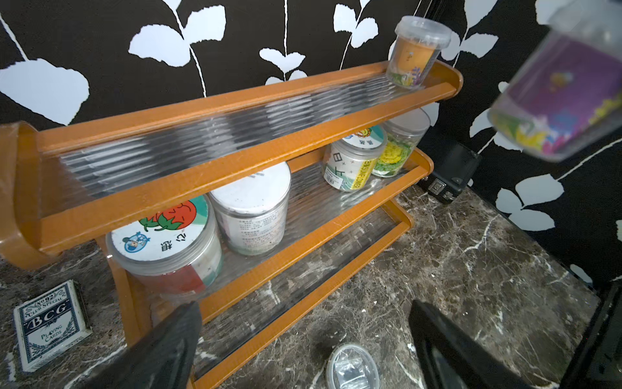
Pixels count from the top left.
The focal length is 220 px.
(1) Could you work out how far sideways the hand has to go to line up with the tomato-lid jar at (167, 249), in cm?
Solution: Left: 11.3 cm.
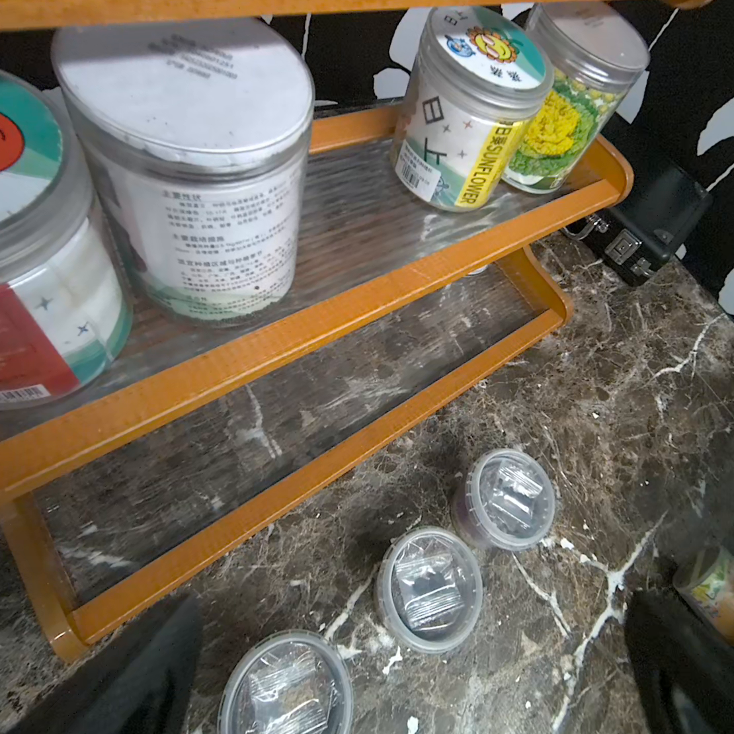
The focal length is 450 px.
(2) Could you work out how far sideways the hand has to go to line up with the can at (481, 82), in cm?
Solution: Right: 3.6 cm.
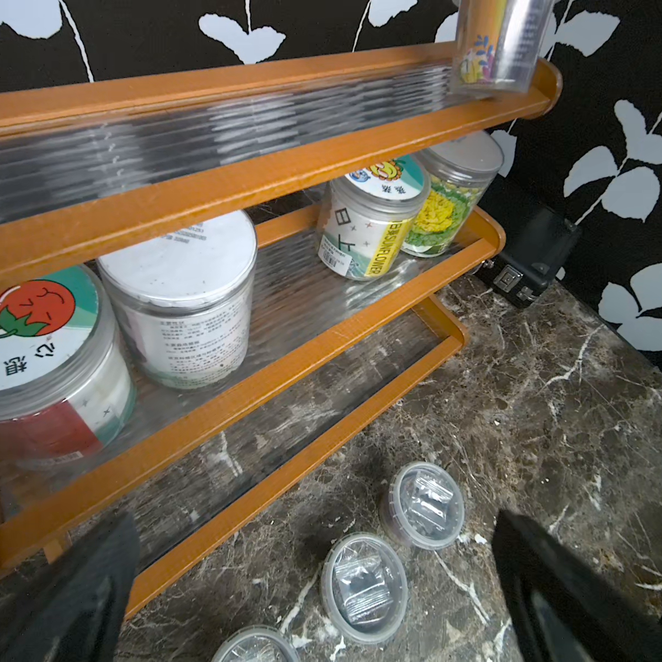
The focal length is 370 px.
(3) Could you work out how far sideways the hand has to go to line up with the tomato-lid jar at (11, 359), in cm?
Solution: Left: 13.1 cm.
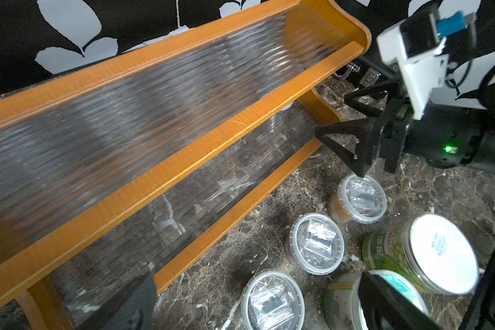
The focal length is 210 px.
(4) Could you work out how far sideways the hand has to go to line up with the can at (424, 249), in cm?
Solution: Right: 19.4 cm.
